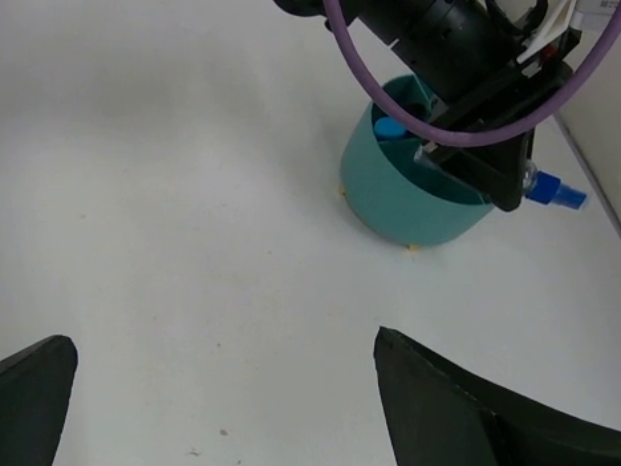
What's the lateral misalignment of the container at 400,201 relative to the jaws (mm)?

right 141

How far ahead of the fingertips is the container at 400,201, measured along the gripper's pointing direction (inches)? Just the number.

10.1

